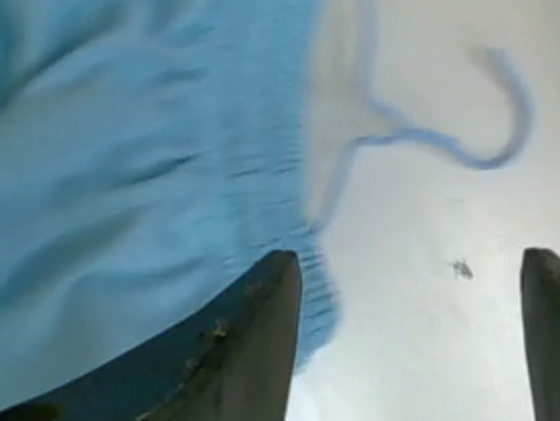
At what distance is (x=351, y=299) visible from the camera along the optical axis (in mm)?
374

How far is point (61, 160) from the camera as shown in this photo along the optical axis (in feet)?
1.078

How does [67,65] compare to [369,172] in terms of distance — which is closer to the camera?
[67,65]

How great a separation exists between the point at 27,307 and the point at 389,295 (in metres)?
0.158

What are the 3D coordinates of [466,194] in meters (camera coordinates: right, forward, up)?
(0.091, 0.378, 0.009)

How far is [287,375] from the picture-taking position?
138 millimetres

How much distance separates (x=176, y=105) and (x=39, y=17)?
64mm

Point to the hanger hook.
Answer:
(520, 111)

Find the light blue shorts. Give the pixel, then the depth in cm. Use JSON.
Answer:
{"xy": [49, 69], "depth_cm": 32.8}

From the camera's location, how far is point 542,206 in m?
0.380

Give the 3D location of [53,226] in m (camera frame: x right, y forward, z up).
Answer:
(-0.088, 0.327, -0.005)

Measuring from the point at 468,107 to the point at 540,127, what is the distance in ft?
0.130

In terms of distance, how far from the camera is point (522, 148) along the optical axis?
1.244ft

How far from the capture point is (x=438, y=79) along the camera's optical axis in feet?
1.233

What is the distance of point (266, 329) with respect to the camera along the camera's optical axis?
12.1 centimetres

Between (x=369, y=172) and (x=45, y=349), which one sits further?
(x=369, y=172)

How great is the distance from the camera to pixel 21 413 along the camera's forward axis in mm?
81

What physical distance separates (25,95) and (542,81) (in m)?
0.238
